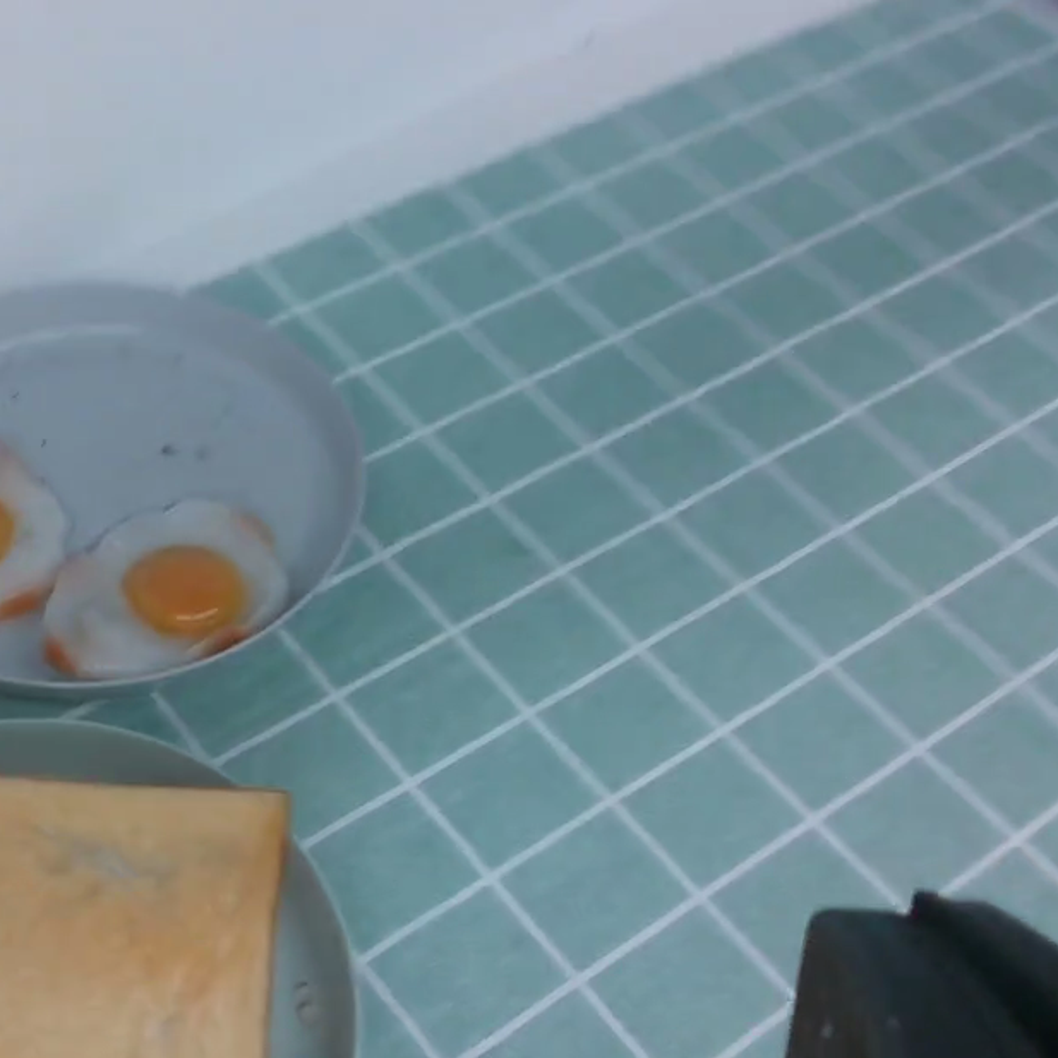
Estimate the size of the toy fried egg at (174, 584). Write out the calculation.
True size ~ 8.2 cm
Edge pixels: (45, 626), (275, 553)
Size in pixels = sqrt((275 - 45)**2 + (626 - 553)**2) = 241 px
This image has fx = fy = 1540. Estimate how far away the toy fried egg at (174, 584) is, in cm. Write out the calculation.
Distance from the camera = focal length * true size / size in pixels = 1540 * 8.2 / 241 = 52.4 cm
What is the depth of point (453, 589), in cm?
53.5
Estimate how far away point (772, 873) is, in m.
0.466
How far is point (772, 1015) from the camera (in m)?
0.434
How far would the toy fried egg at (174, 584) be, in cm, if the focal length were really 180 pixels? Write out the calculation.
Distance from the camera = focal length * true size / size in pixels = 180 * 8.2 / 241 = 6.1 cm
